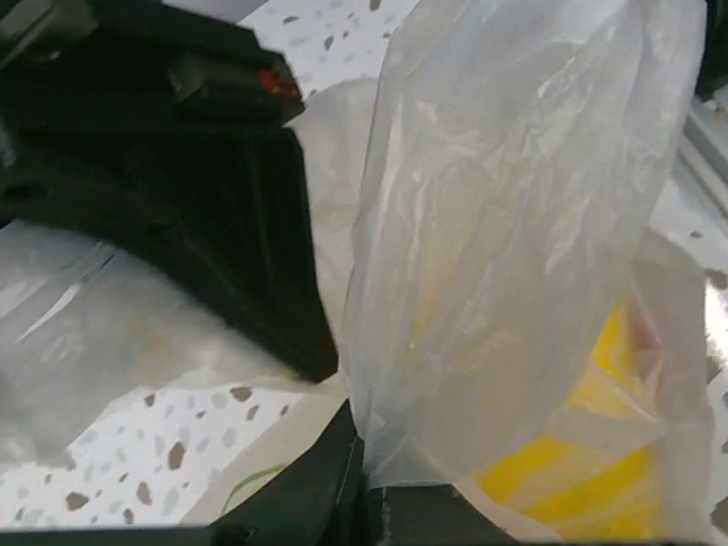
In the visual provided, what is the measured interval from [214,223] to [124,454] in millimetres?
392

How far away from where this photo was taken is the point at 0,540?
3.5 centimetres

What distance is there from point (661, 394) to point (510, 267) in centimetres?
25.8

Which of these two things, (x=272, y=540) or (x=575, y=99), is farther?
(x=575, y=99)

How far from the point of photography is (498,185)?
0.337ft

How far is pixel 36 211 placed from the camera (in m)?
0.130

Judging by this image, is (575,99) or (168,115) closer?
(575,99)

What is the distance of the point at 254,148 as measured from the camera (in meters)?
0.183

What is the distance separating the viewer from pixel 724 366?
321 mm

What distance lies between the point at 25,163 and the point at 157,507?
1.325ft

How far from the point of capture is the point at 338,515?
0.079 m

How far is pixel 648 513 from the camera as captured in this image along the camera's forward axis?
0.294 meters

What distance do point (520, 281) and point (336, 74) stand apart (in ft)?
1.616

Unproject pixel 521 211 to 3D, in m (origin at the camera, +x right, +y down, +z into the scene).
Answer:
(0.026, -0.010, 0.102)

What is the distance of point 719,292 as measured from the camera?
1.107 feet

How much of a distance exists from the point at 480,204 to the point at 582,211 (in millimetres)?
17

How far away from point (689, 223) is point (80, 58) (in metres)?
0.346

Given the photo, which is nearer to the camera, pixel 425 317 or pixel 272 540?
pixel 272 540

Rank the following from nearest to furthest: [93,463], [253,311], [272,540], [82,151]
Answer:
[272,540], [82,151], [253,311], [93,463]

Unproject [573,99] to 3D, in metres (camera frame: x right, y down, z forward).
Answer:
(0.036, -0.029, 0.103)

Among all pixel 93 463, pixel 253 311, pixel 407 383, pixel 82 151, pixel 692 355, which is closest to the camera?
pixel 407 383

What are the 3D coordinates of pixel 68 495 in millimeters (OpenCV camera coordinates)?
(-241, 181, 503)

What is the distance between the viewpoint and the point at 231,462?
0.445 m
